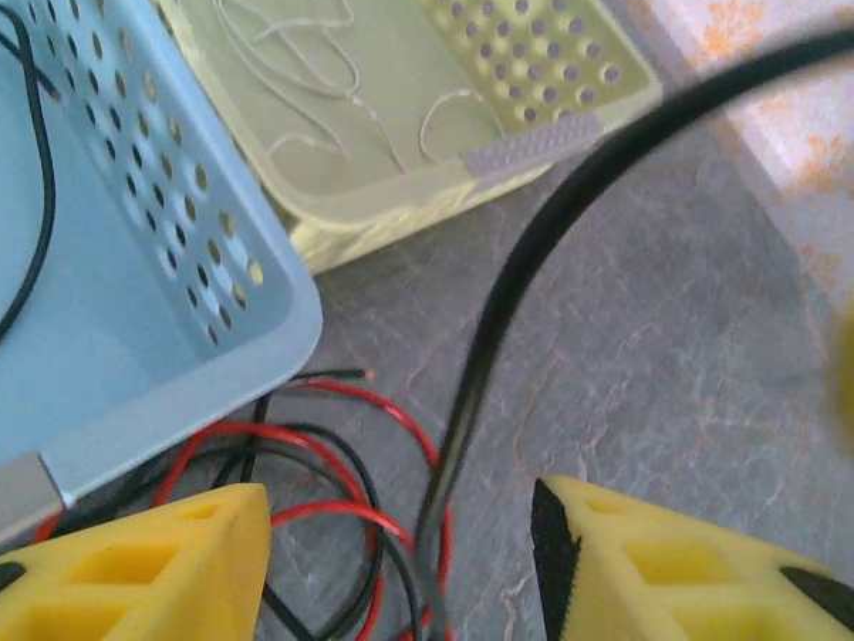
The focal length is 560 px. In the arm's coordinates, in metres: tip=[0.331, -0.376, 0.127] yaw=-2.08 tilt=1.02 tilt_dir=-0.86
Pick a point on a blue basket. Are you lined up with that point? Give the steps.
Blue basket: at (198, 334)
Where the gripper would land if lowered vertically: (240, 548)
Gap right in the image: about -0.025 m
Gap up in the image: about 0.065 m
Image right, in the arm's axes = (cos(yaw), sin(yaw)) = (cos(-2.08), sin(-2.08)) = (-0.487, -0.873)
Image up, in the arm's axes = (-sin(yaw), cos(yaw)) = (0.873, -0.487)
Move = gap right * image right + gap up * image up = -0.025 * (-0.487, -0.873) + 0.065 * (0.873, -0.487) = (0.069, -0.010) m
New position = tip + move = (0.331, -0.376) + (0.069, -0.010) = (0.400, -0.386) m
Length of the move = sqrt(0.069^2 + (-0.010)^2) = 0.070 m
Lined up (within 0.02 m)? 0.070 >= 0.02, so no
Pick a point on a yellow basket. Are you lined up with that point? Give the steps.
Yellow basket: at (530, 68)
Where the gripper would land if lowered vertically: (240, 548)
Gap right in the image: about 0.115 m
Gap up in the image: about 0.235 m
Image right, in the arm's axes = (cos(yaw), sin(yaw)) = (cos(-2.08), sin(-2.08)) = (-0.487, -0.873)
Image up, in the arm's axes = (-sin(yaw), cos(yaw)) = (0.873, -0.487)
Move = gap right * image right + gap up * image up = 0.115 * (-0.487, -0.873) + 0.235 * (0.873, -0.487) = (0.149, -0.215) m
New position = tip + move = (0.331, -0.376) + (0.149, -0.215) = (0.480, -0.591) m
Length of the move = sqrt(0.149^2 + (-0.215)^2) = 0.262 m
Lined up (within 0.02 m)? 0.262 >= 0.02, so no
